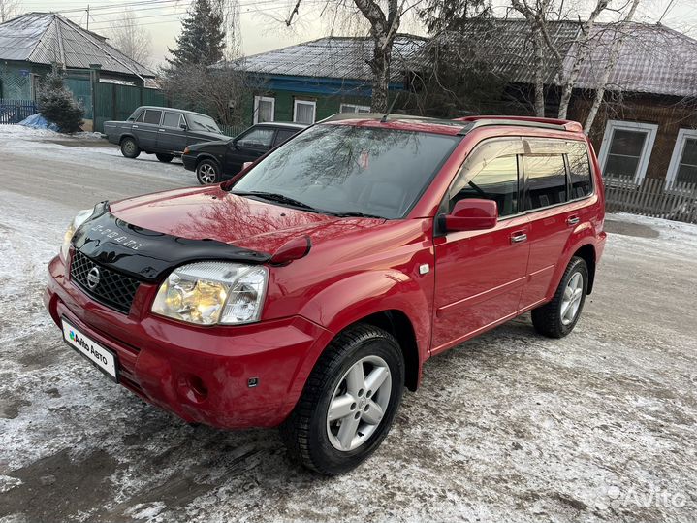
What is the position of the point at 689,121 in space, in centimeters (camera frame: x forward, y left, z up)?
(1607, -1033, 423)

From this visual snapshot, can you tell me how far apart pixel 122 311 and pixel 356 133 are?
2120 mm

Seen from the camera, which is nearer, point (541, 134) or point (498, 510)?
point (498, 510)

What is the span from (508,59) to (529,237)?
14.3m

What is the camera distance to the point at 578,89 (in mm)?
16833

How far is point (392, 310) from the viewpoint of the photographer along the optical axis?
2.94m

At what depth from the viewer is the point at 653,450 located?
329 centimetres

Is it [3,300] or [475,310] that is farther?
[3,300]

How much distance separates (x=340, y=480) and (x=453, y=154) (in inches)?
80.2

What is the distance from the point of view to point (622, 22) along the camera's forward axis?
12.4m

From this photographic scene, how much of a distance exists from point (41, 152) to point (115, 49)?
22.4 m

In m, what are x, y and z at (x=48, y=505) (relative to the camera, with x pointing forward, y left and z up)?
(2.45, 1.38, -1.12)

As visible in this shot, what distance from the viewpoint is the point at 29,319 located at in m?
4.38

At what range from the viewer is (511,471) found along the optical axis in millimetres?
2975

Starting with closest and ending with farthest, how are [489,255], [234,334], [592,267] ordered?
[234,334], [489,255], [592,267]

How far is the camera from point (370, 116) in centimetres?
414

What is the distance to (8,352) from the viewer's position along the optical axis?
3.81m

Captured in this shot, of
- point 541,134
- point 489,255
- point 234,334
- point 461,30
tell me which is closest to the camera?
point 234,334

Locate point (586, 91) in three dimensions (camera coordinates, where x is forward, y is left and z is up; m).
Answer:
(16.77, -7.54, 5.36)

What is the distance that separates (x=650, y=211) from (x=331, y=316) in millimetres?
15126

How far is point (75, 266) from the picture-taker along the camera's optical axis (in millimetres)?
2911

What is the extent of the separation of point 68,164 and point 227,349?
14828 millimetres

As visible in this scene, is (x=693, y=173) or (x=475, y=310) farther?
(x=693, y=173)
